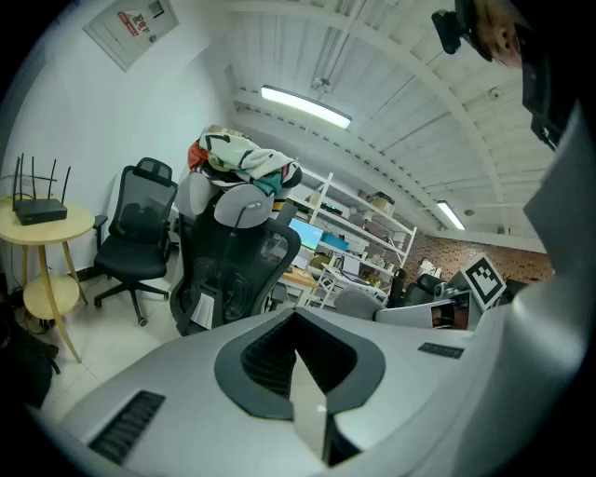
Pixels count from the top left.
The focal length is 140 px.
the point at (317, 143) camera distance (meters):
2.56
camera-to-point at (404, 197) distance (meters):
2.88
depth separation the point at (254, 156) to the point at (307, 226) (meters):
1.13
